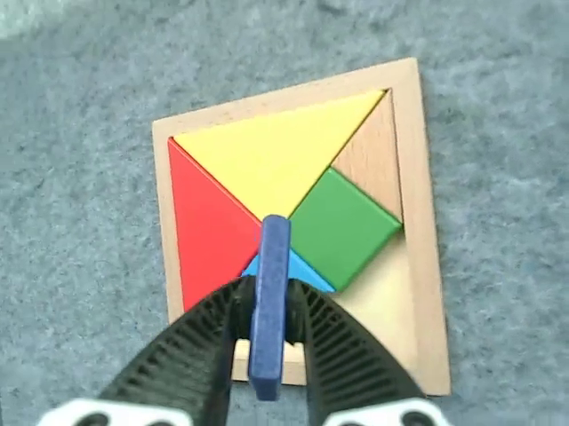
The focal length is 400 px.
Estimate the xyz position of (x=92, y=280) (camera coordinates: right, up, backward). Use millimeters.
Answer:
(-111, -36, -221)

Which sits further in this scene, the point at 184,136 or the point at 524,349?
the point at 184,136

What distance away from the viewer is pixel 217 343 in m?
0.10

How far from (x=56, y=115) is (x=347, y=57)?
0.17 m

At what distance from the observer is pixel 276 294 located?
116mm

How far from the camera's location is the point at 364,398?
8.0 cm

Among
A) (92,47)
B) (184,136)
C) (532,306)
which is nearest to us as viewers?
(532,306)

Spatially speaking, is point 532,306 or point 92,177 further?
point 92,177

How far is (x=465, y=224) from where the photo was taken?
0.14m

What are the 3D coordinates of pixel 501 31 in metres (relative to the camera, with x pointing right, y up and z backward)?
(0.070, 0.062, -0.137)

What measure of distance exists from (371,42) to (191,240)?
4.41 inches

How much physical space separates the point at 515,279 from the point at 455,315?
0.078ft

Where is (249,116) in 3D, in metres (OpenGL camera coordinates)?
(-0.019, 0.041, -0.167)

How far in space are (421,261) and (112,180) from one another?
0.532 feet

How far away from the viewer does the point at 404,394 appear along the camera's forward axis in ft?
0.27

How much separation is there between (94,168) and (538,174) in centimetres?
20.8

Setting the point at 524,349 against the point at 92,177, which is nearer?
the point at 524,349

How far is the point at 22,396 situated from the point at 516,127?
30.8cm

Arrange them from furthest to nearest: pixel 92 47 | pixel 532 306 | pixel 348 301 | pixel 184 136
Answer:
1. pixel 92 47
2. pixel 184 136
3. pixel 348 301
4. pixel 532 306

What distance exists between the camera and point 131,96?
20.6 centimetres

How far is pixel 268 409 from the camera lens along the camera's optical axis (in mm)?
179

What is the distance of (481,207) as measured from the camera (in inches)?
5.55

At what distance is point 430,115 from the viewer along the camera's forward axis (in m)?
0.15
